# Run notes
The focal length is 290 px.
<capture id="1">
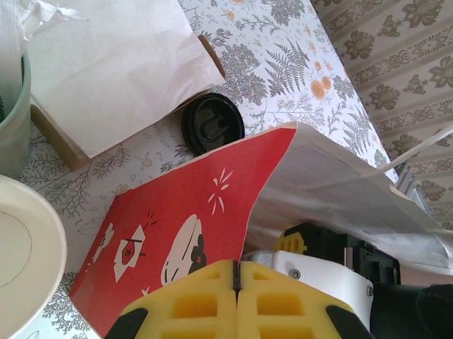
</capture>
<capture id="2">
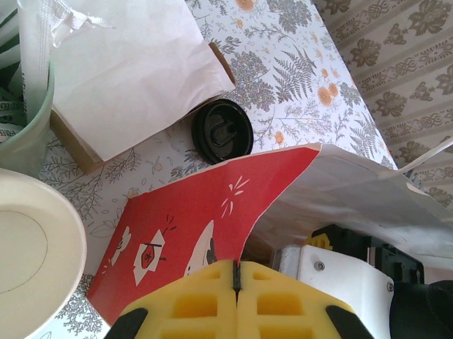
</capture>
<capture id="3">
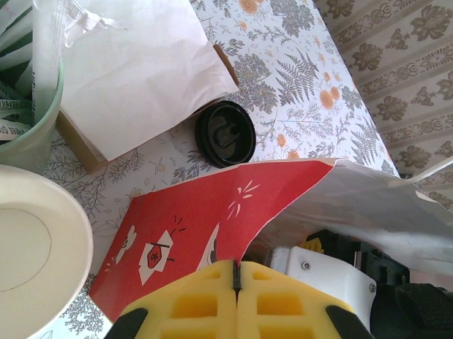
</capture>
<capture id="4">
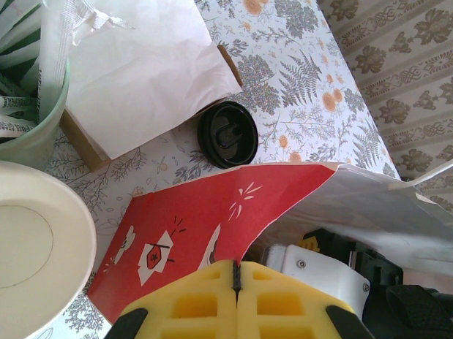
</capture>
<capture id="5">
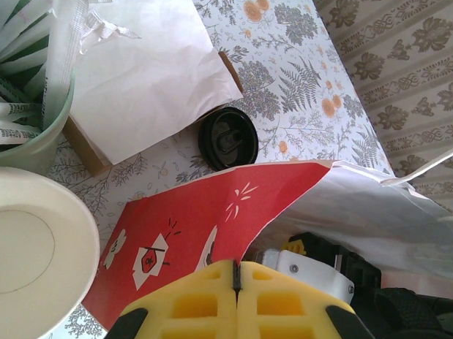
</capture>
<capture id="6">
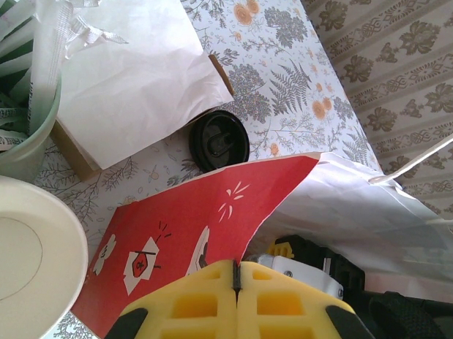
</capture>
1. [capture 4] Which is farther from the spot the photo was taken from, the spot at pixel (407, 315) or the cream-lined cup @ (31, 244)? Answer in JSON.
{"result": "cream-lined cup @ (31, 244)"}
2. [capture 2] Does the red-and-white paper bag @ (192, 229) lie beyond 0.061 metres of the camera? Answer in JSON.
{"result": true}
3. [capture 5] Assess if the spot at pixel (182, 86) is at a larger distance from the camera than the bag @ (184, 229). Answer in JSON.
{"result": true}
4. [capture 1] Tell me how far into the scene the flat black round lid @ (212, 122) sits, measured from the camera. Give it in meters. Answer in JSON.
{"result_m": 0.387}
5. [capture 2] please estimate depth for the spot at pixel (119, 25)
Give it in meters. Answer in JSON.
{"result_m": 0.316}
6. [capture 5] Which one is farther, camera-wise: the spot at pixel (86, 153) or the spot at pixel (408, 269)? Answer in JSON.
{"result": "spot at pixel (86, 153)"}
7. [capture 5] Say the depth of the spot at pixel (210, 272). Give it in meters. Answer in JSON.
{"result_m": 0.081}
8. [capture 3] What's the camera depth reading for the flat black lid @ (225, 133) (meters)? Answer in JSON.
{"result_m": 0.395}
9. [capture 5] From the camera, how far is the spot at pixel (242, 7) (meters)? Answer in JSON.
{"result_m": 0.497}
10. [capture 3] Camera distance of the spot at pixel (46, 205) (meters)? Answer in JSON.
{"result_m": 0.190}
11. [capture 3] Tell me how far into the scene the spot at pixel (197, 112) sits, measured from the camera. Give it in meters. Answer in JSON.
{"result_m": 0.333}
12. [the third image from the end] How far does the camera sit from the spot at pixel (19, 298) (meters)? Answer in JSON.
{"result_m": 0.192}
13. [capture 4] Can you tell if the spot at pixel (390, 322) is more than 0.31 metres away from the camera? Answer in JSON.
{"result": false}
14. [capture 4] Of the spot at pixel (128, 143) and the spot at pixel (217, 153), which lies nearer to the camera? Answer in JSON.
{"result": "spot at pixel (128, 143)"}
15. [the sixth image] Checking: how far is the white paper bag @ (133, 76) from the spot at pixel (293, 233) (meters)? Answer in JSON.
{"result_m": 0.237}
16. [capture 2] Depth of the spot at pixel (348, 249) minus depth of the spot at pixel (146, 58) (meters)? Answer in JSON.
{"result_m": -0.110}
